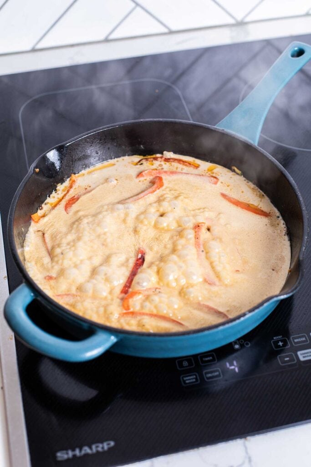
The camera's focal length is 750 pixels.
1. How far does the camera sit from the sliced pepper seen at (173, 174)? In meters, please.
The estimated depth of the sliced pepper seen at (173, 174) from the camera is 0.821 m.
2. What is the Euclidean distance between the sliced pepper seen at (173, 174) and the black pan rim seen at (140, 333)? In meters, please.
As the crow flies, the sliced pepper seen at (173, 174) to the black pan rim seen at (140, 333) is 0.260 m.
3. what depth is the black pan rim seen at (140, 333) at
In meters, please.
The camera's distance to the black pan rim seen at (140, 333) comes out to 0.609 m.
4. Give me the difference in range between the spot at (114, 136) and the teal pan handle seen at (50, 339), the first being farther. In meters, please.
The spot at (114, 136) is farther from the camera than the teal pan handle seen at (50, 339) by 0.206 m.
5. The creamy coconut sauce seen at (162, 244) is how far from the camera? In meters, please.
The estimated depth of the creamy coconut sauce seen at (162, 244) from the camera is 0.738 m.
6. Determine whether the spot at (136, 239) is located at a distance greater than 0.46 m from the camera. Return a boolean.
True
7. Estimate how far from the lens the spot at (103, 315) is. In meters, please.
From the viewpoint of this photo, the spot at (103, 315) is 0.679 m away.
